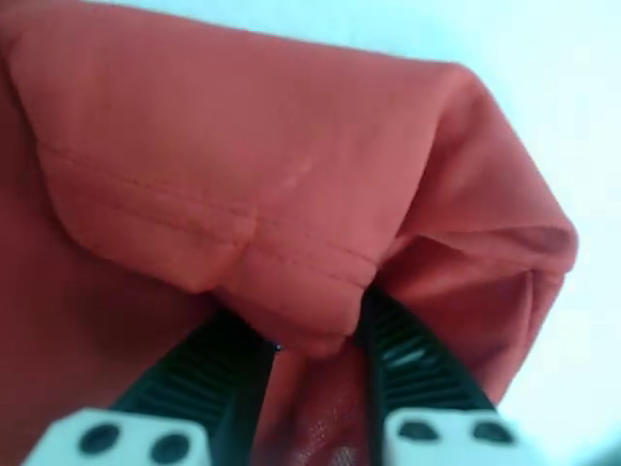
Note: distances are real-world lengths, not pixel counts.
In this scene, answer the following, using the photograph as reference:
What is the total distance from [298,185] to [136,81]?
1.54 inches

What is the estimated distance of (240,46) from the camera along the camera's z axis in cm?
9.3

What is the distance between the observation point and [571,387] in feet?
0.451

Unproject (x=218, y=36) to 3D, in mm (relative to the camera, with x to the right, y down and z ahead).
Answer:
(-21, -41, 92)

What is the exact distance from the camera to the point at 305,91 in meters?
0.093

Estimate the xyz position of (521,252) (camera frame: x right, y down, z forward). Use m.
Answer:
(0.050, 0.005, 0.110)

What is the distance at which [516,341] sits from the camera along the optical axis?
0.113 metres

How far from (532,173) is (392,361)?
5.3 centimetres

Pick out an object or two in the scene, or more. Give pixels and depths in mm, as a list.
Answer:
- red shirt (244, 146): 92 mm

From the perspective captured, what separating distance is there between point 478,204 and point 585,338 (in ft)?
0.211

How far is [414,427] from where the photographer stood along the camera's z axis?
0.075 meters

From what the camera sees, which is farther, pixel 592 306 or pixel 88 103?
pixel 592 306

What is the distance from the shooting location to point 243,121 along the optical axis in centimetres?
9.2

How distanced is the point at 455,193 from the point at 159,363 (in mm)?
76

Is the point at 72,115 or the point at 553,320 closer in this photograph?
the point at 72,115

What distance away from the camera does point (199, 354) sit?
98mm

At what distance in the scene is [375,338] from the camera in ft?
0.338

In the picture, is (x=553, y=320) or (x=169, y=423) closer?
(x=169, y=423)
